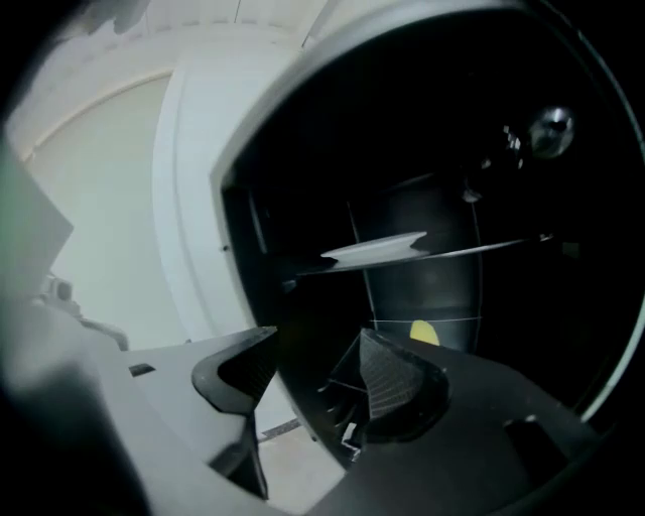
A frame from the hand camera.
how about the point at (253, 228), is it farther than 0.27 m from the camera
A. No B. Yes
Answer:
A.
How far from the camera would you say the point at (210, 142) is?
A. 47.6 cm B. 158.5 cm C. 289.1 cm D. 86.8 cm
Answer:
A.
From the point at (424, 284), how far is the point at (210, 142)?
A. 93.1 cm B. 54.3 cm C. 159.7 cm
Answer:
A.
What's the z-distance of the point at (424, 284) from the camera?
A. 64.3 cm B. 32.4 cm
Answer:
B.
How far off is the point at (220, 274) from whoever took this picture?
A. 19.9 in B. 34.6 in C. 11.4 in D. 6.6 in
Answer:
A.
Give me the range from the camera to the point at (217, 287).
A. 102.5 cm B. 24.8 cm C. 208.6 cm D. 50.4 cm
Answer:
D.
